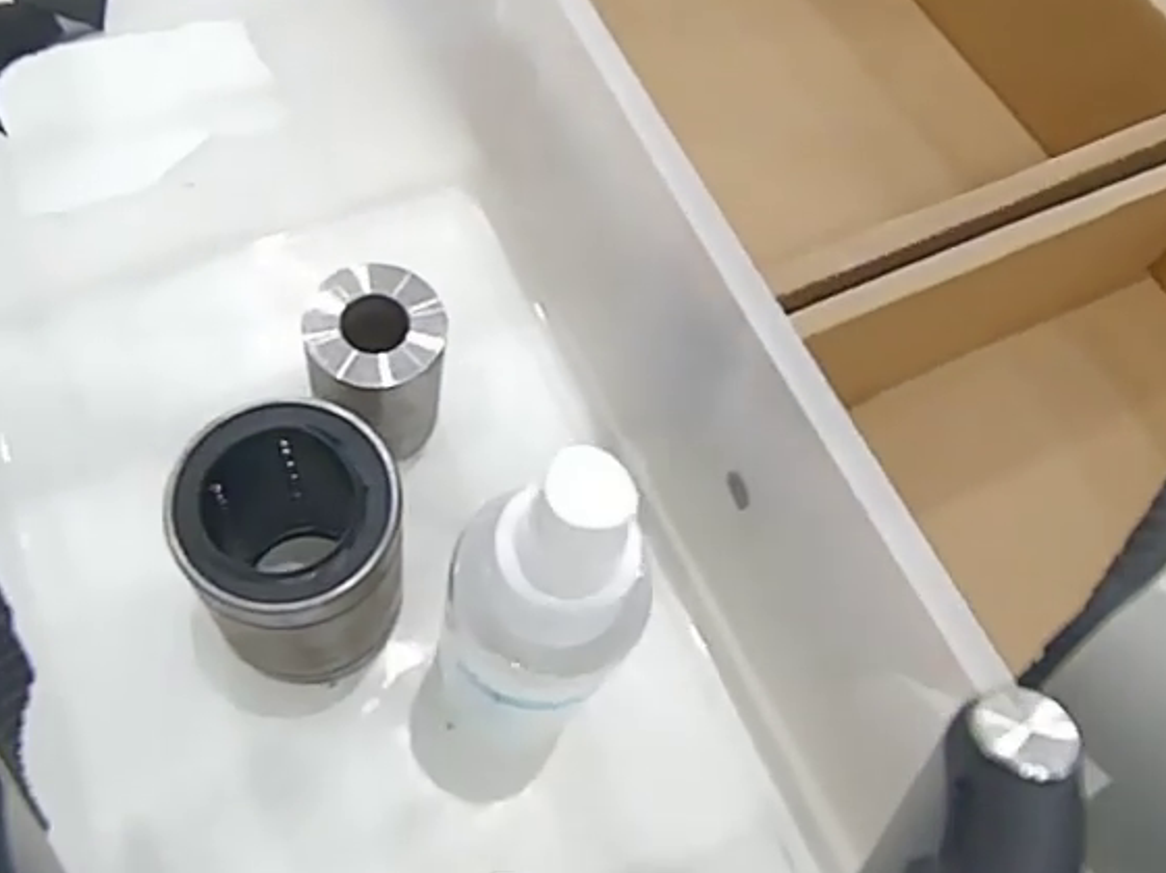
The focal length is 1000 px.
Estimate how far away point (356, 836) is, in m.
0.252
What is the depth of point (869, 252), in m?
0.268
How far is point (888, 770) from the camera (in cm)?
22.3
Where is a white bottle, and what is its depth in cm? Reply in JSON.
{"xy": [547, 605], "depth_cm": 16.3}
